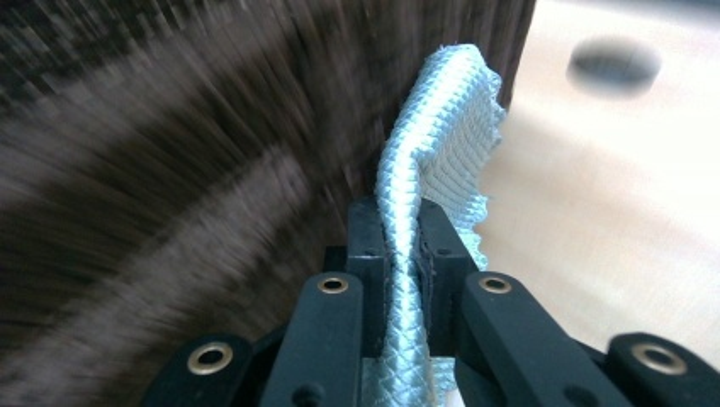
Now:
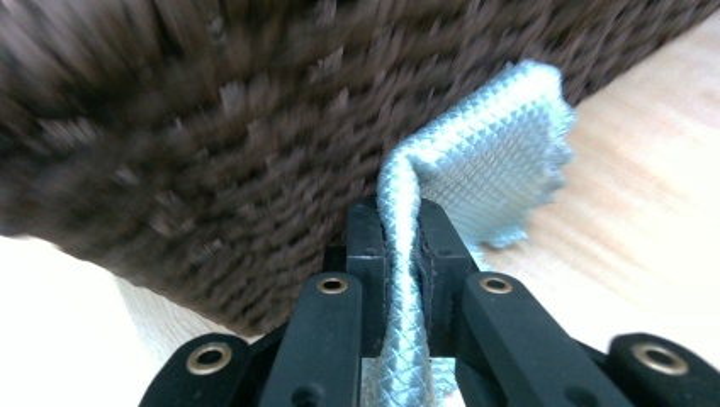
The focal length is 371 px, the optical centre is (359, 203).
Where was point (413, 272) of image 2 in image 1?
moved
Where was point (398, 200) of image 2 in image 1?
moved
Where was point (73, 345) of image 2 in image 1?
out of view
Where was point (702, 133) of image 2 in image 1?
hidden
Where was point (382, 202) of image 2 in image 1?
moved
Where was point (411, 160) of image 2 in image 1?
moved
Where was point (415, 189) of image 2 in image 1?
moved
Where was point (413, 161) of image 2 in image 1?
moved
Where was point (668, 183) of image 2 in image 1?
hidden
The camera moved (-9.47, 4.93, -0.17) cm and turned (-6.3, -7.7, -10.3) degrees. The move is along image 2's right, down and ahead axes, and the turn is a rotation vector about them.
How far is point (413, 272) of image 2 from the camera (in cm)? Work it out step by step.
Same point in image 1: it moved, so can't triangulate
Depth ≈ 8.6 cm
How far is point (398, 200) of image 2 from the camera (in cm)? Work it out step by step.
Same point in image 1: it moved, so can't triangulate
Depth ≈ 9.2 cm
